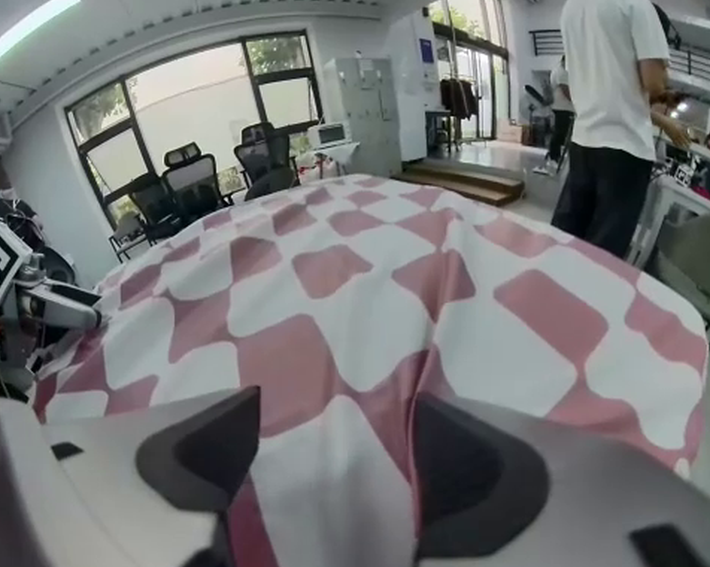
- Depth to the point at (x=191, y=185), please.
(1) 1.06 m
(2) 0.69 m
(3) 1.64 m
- (3) 1.64 m
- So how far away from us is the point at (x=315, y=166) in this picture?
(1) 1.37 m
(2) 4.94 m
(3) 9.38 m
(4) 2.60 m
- (4) 2.60 m
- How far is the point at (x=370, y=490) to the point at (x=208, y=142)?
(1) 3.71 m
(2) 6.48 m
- (1) 3.71 m
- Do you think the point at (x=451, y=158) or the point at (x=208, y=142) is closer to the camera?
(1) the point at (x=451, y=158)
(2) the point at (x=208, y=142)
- (2) the point at (x=208, y=142)
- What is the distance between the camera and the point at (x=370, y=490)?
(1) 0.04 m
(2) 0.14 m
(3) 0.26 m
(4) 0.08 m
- (4) 0.08 m
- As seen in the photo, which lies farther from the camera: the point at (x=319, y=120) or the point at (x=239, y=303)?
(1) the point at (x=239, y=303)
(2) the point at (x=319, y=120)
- (2) the point at (x=319, y=120)
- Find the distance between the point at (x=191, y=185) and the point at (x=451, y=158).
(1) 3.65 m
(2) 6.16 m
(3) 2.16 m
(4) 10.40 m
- (1) 3.65 m
